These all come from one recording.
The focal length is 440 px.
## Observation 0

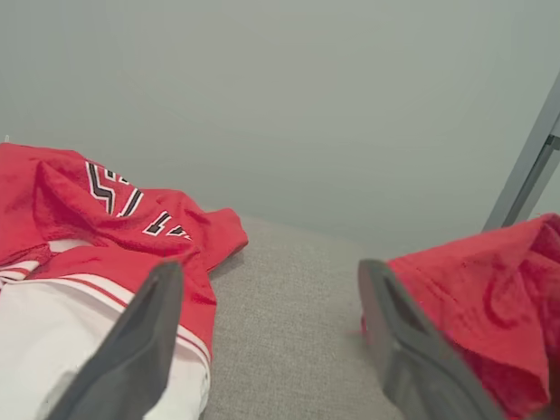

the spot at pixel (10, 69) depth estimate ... 71.4 cm
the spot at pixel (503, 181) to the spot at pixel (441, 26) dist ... 26.3 cm
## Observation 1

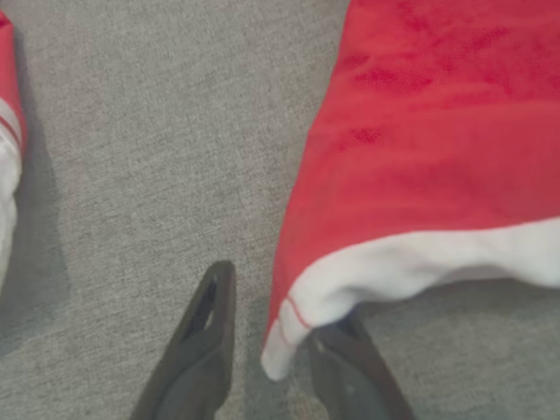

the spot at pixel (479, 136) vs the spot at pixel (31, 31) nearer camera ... the spot at pixel (479, 136)
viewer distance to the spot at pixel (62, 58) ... 17.8 cm
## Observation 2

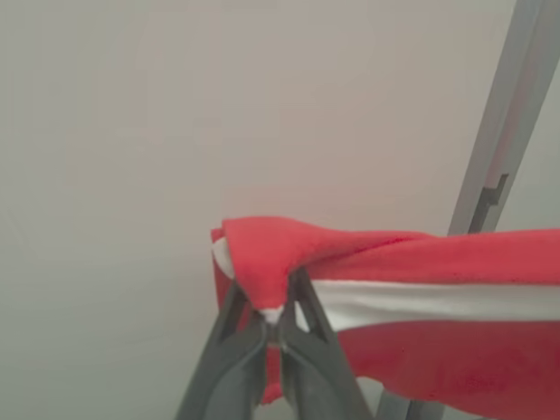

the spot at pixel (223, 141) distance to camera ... 30.2 cm
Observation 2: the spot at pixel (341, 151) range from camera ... 33.8 cm
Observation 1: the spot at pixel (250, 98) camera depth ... 14.9 cm
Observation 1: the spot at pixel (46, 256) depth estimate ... 14.1 cm
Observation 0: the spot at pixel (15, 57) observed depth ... 70.5 cm
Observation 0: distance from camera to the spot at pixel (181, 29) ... 67.1 cm
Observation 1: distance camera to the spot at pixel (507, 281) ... 11.1 cm
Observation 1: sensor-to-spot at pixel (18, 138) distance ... 14.5 cm
